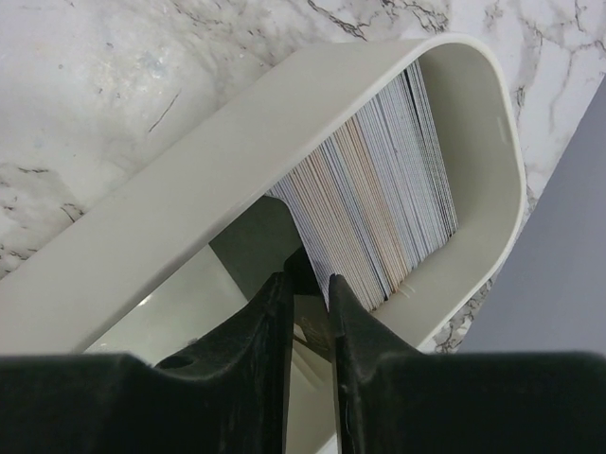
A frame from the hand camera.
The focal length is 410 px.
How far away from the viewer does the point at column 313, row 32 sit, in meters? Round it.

0.18 m

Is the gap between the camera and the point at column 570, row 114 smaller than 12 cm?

nope

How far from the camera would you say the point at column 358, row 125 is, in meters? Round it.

0.14 m

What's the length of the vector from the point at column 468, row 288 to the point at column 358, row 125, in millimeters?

81 mm

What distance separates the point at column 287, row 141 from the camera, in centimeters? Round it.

11 cm

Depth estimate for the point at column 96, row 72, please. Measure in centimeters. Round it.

14 cm

